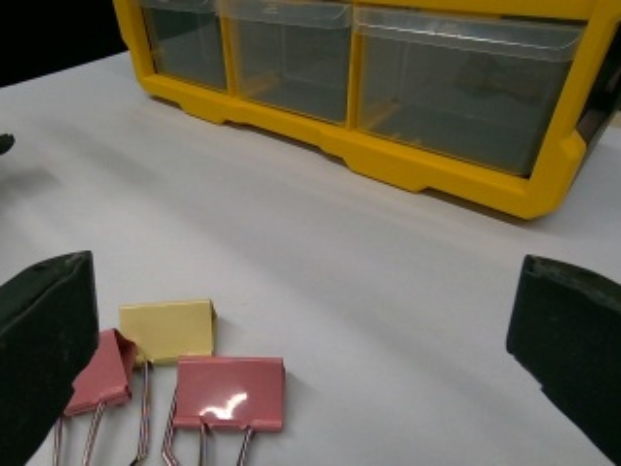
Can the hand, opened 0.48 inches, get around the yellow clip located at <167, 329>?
no
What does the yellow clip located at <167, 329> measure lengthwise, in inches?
1.5
